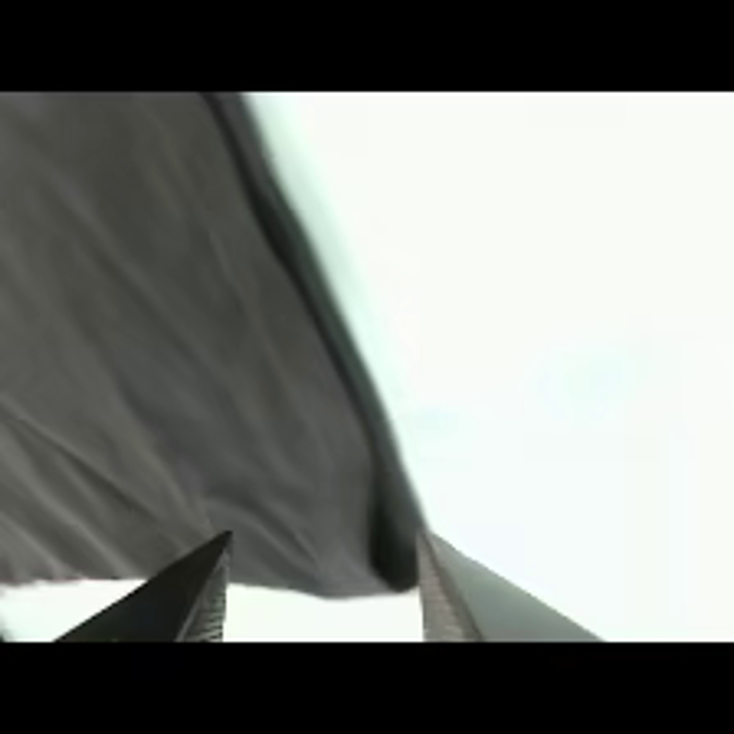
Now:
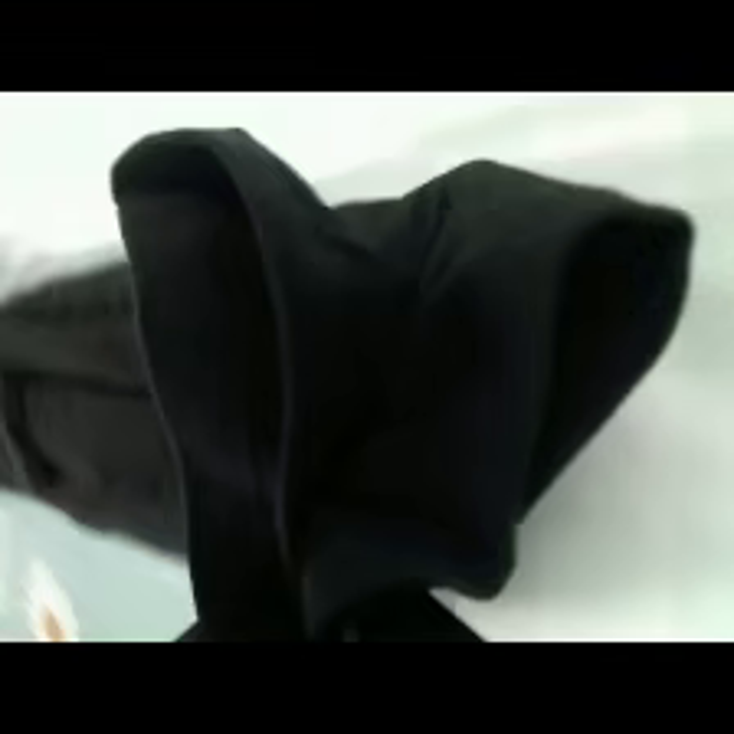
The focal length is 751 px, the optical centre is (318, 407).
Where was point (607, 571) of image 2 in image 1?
out of view
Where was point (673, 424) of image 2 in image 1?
out of view
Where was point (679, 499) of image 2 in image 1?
out of view
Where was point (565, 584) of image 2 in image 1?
out of view
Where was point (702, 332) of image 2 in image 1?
out of view
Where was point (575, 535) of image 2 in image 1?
out of view
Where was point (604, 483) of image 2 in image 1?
out of view
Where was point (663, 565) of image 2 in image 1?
out of view
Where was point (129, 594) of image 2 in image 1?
out of view
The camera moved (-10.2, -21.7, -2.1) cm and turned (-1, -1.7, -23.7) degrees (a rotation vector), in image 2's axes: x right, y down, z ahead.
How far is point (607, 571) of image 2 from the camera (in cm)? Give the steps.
In image 1: out of view, so can't triangulate
Estimated depth ≈ 21.3 cm
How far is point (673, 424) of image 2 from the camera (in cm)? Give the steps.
In image 1: out of view, so can't triangulate
Estimated depth ≈ 18.8 cm
